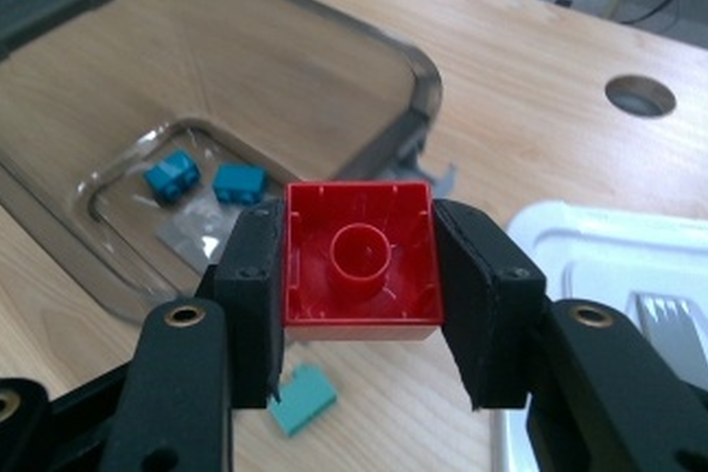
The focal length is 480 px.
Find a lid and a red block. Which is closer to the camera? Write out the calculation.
Lid: at (151, 55), depth ≈ 33.5 cm
Red block: at (390, 285), depth ≈ 10.1 cm
Comparison: 10.1 < 33.5
Answer: red block
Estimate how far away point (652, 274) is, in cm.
27.0
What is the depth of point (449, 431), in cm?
23.5
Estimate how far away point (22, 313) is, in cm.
28.7
